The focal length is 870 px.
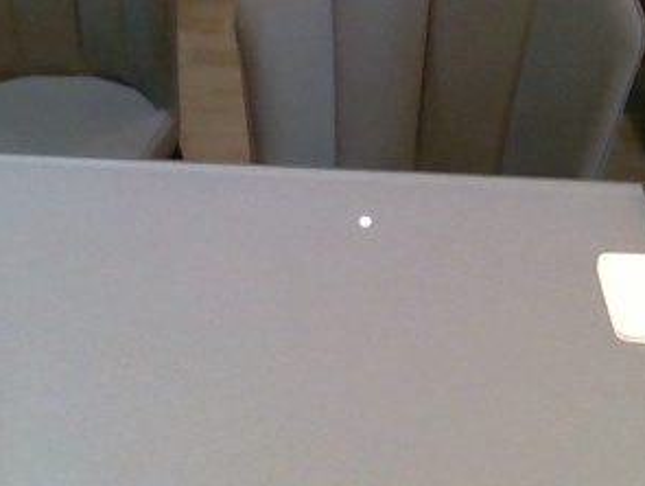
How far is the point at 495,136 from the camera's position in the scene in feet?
3.466

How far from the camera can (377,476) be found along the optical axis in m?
0.536

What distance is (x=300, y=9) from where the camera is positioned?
98.5cm

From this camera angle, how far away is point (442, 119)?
1.059 m

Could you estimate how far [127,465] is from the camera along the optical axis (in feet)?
1.759

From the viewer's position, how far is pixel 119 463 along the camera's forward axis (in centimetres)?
53.6

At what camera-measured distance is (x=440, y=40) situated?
1.025 metres

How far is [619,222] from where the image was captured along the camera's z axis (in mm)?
765
